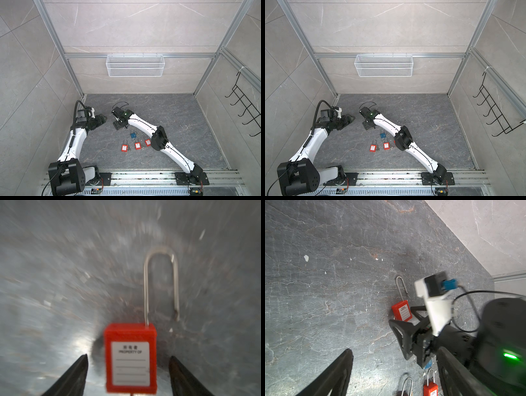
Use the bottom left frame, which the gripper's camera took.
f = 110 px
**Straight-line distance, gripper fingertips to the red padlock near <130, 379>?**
around 13 mm

